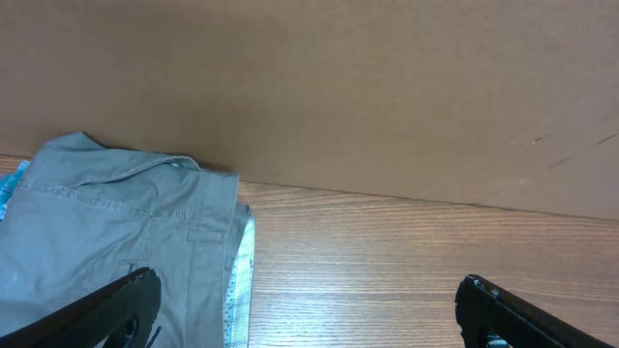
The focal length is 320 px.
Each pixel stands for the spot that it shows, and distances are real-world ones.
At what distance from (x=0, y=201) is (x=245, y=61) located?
330 mm

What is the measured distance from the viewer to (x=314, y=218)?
0.508 metres

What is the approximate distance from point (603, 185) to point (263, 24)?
2.026 ft

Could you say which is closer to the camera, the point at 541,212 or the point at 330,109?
the point at 330,109

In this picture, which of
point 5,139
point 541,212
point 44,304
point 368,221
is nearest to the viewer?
point 44,304

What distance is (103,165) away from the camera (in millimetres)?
366

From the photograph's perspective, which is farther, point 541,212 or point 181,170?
point 541,212

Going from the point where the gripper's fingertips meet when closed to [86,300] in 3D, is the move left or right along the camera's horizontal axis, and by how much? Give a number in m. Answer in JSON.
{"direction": "left", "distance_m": 0.049}

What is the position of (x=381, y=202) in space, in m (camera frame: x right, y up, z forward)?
(0.125, -0.049, 0.557)

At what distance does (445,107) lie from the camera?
0.334m

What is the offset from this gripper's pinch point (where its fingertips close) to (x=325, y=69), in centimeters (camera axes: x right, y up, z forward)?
(1.4, 12.9, 18.8)

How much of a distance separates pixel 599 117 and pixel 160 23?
46.3 cm

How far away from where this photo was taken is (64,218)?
0.337 meters

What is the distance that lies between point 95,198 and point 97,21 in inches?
8.04

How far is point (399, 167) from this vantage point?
1.503 feet

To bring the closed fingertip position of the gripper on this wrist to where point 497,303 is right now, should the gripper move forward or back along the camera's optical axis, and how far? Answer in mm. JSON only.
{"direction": "back", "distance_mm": 19}

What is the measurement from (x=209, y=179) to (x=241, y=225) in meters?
0.079

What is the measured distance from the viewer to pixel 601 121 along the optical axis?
1.186ft

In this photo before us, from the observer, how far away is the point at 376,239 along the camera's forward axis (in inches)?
20.53

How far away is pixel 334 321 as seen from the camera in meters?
0.443

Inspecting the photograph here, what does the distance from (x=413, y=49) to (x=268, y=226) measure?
1.060 ft

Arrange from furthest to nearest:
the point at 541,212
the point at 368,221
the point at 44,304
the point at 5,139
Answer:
the point at 541,212 → the point at 368,221 → the point at 5,139 → the point at 44,304

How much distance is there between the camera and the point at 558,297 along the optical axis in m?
0.566

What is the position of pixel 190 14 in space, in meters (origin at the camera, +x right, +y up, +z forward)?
(-0.090, 0.120, 0.232)

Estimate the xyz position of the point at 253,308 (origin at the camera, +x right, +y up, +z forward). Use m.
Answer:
(-0.077, -0.181, 0.423)

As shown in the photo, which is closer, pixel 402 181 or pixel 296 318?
pixel 296 318

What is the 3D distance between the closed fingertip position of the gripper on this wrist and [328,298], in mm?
390
